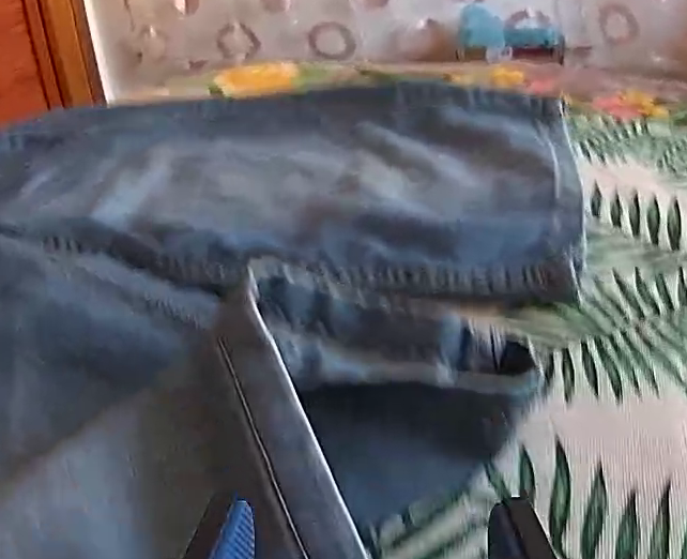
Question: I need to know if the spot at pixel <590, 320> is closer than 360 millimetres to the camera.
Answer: yes

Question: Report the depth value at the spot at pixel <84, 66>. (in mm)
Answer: 2117 millimetres

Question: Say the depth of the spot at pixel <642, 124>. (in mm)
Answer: 407 millimetres

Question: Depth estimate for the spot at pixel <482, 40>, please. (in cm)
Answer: 180.3 centimetres

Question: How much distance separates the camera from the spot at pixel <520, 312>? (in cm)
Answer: 24.6 centimetres

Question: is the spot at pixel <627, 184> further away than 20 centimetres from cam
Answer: yes

